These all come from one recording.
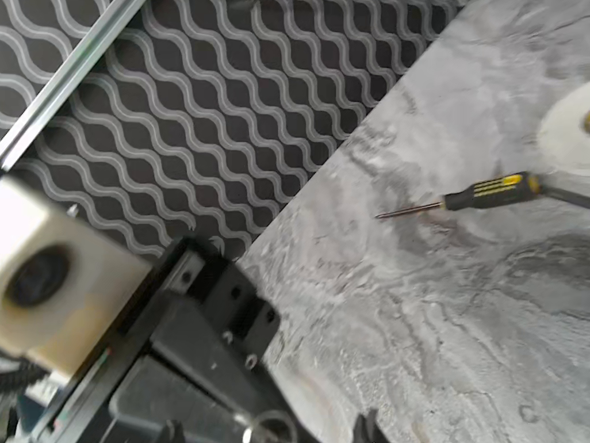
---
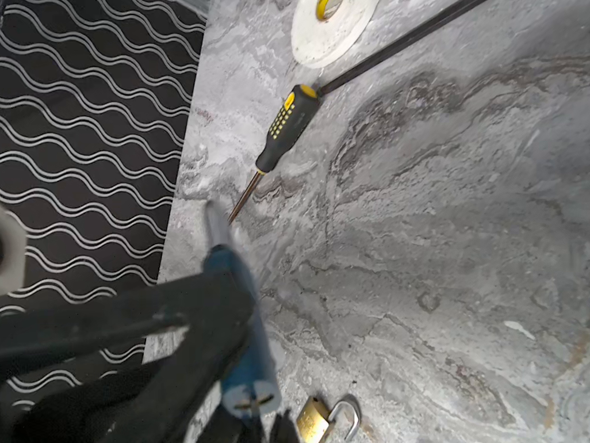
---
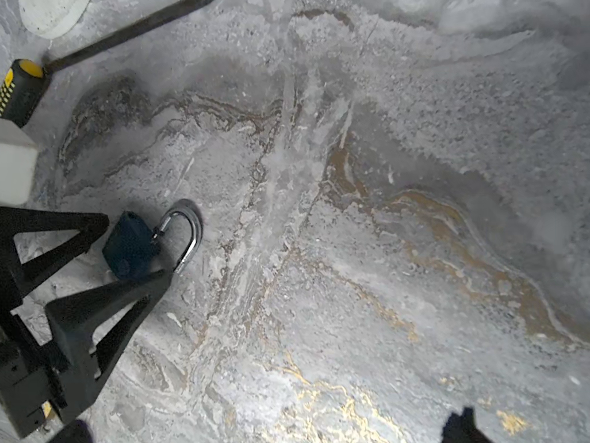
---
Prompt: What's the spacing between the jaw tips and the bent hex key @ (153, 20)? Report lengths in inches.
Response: approximately 10.7 inches

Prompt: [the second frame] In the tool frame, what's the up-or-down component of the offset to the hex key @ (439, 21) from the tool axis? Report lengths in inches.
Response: 3.3 inches up

